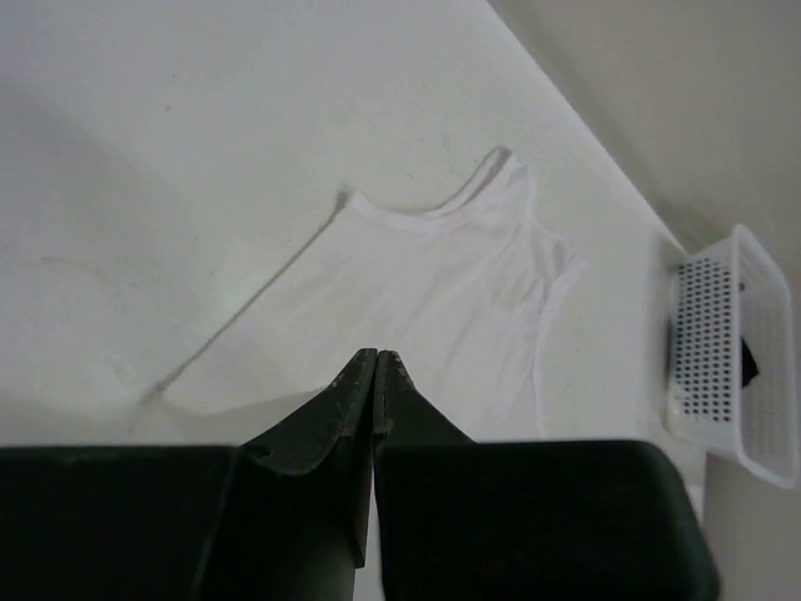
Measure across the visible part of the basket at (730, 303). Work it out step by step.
Actual size ≈ 30.9 cm
Edge pixels: (732, 236), (732, 457)
Size in the image = 457 - 236 = 221 px
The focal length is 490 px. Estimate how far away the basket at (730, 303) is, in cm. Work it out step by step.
Depth = focal length * actual size / size in the image = 490 * 30.9 / 221 = 68.5 cm
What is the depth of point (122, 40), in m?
0.308
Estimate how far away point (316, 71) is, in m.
0.398
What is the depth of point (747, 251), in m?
0.740
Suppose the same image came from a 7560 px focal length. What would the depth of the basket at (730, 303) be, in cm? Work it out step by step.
Depth = focal length * actual size / size in the image = 7560 * 30.9 / 221 = 1057.0 cm
